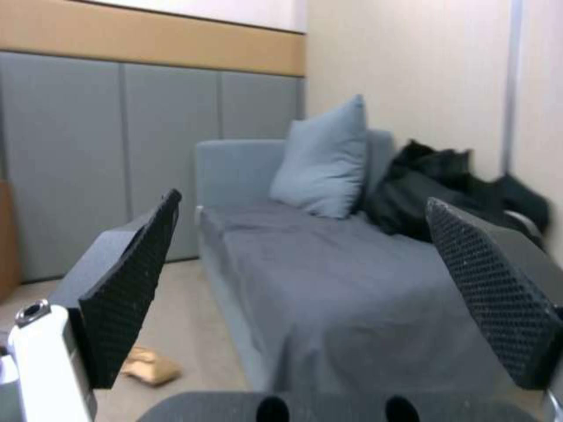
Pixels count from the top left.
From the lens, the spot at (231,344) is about 1.0 metres away.
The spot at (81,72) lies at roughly 1.5 metres from the camera.
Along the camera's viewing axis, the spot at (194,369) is 0.9 metres out.
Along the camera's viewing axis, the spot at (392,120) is 1.3 metres out.
